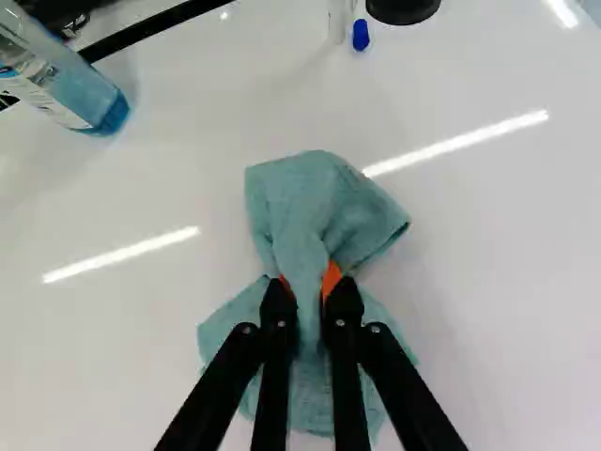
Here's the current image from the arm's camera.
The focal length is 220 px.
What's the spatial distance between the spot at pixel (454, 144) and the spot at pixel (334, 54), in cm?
16.6 cm.

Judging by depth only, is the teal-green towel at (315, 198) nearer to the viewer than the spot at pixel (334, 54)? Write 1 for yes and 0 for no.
1

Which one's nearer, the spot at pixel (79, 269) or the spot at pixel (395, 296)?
The spot at pixel (395, 296).

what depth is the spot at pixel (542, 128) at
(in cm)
21.0 cm.

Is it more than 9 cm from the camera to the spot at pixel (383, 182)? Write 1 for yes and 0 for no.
1

